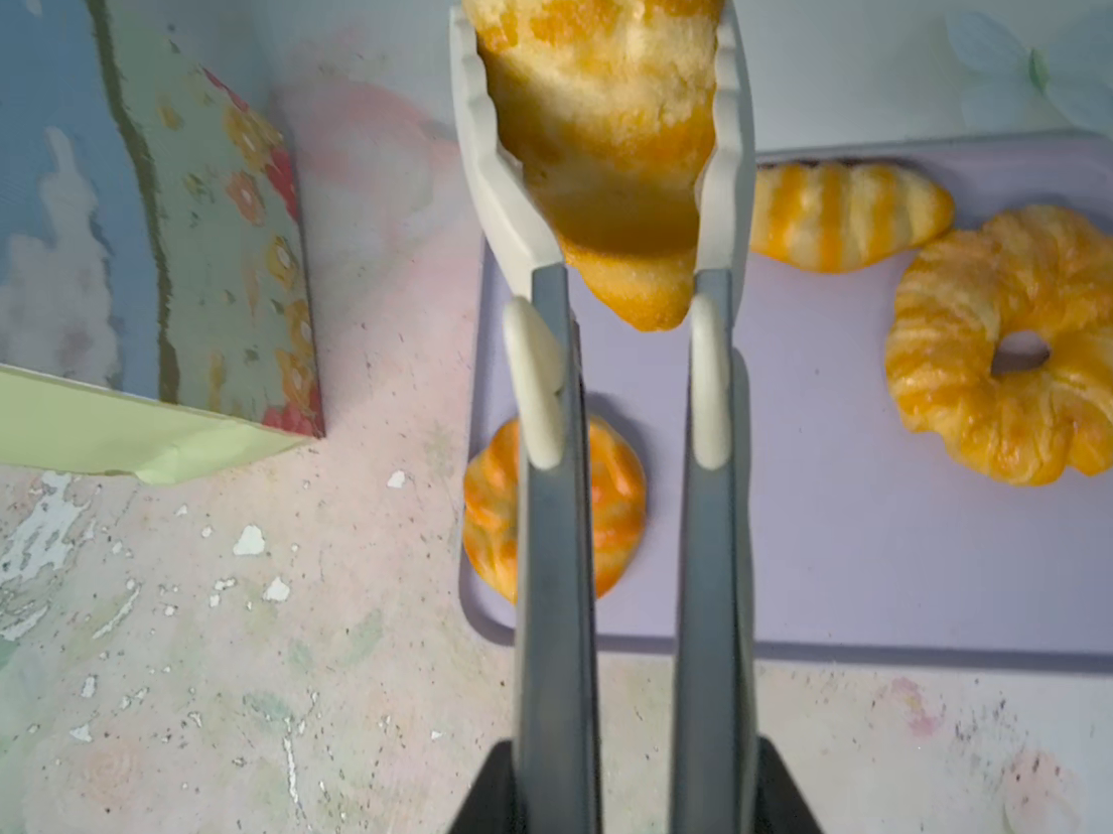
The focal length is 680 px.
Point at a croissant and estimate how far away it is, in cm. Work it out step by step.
Position in the image: (598, 35)
Edge pixels: (476, 42), (716, 42)
Size in pixels = 716 - 476 = 240 px
Real size ≈ 5.0 cm
Depth = focal length * real size / size in pixels = 680 * 5.0 / 240 = 14.2 cm
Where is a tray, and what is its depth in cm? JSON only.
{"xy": [893, 579], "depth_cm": 35.6}
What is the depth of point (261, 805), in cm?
38.5
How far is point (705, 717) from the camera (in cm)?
7.7
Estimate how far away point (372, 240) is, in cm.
46.1
